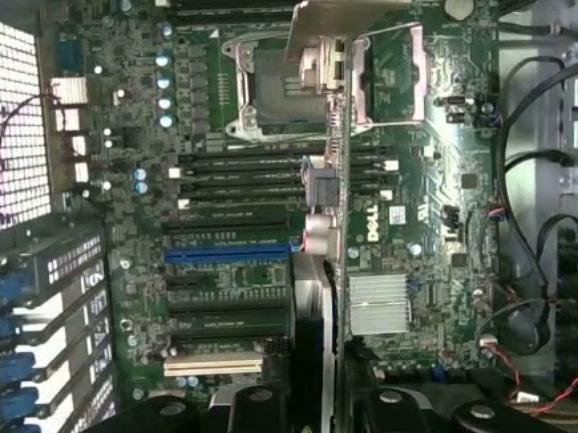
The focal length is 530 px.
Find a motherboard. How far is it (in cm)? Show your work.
Position in the image: (209, 183)
Edges: (79, 181), (490, 167)
Span in the image = √((490 − 79)² + (181 − 167)²) = 411 px
Real span ≈ 29.1 cm
Distance = focal length × real span / span in the image = 530 × 29.1 / 411 = 37.5 cm
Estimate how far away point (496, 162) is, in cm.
37.5
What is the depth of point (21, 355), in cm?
26.6
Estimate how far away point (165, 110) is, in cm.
36.6
